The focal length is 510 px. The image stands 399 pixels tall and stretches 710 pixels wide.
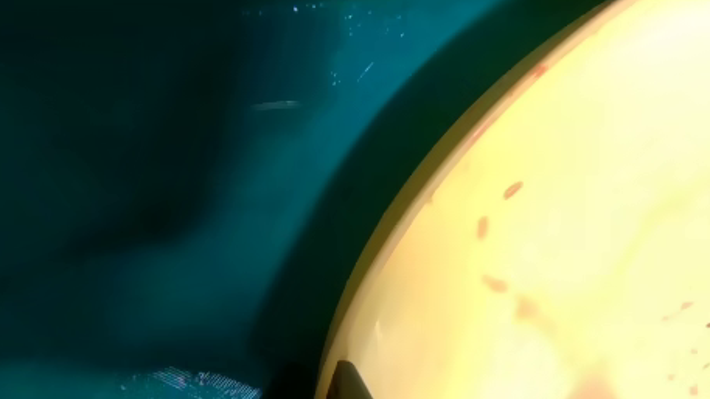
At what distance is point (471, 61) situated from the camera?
3.37 inches

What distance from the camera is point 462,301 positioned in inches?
3.83

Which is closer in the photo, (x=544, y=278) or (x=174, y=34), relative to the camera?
(x=174, y=34)

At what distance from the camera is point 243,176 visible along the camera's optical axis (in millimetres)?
80

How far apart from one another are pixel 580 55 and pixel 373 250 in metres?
0.05

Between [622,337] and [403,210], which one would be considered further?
[622,337]

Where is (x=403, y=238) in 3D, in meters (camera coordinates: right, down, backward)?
(0.008, 0.007, -0.090)

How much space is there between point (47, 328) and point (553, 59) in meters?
0.10

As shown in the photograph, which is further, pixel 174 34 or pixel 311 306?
pixel 311 306

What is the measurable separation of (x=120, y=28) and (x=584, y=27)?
2.97 inches

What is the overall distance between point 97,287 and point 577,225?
88mm

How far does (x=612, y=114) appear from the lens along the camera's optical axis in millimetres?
96

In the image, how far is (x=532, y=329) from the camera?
0.10m

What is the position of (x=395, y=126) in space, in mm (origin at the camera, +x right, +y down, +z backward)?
(6, -12, -85)

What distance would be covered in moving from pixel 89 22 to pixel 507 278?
83 mm

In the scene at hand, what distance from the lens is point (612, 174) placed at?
10.0cm

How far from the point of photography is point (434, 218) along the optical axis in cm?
9.1

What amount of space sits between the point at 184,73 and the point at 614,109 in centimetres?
7.6

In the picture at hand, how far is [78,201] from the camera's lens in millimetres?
73

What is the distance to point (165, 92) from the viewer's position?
0.07m

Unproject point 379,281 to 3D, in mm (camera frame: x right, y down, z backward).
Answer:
(4, 15, -90)
